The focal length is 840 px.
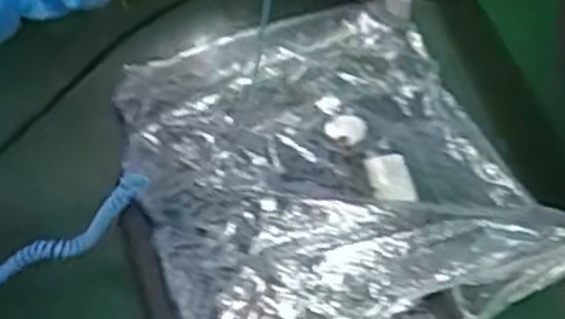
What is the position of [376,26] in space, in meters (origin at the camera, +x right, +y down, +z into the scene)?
(0.064, -0.090, 0.574)

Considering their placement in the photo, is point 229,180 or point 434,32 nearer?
point 229,180

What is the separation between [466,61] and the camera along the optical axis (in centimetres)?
57.6

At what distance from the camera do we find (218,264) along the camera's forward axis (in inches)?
16.91

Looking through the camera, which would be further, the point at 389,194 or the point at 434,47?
the point at 434,47

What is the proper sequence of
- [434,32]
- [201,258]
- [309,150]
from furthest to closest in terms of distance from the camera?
[434,32] → [309,150] → [201,258]

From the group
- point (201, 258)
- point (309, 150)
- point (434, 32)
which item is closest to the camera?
point (201, 258)

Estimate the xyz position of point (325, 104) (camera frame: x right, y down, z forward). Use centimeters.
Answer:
(2.7, -3.5, 53.6)

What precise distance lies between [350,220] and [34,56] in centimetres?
30.3

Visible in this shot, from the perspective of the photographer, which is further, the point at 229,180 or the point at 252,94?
the point at 252,94

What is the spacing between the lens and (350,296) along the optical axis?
41.8 centimetres

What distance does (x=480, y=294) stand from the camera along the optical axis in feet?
1.362

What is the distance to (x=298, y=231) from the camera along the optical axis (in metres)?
0.436

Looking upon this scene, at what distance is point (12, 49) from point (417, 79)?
0.300 m

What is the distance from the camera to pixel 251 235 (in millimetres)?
441

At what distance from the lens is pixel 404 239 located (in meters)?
0.428

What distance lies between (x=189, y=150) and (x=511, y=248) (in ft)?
0.626

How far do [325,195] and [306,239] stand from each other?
35mm

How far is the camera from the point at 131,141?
52.2 centimetres

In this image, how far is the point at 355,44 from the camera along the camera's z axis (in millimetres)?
577

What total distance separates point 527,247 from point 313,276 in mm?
109

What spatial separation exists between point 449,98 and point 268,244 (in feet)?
0.559

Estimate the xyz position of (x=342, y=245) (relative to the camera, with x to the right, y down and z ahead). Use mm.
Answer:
(31, 44, 427)
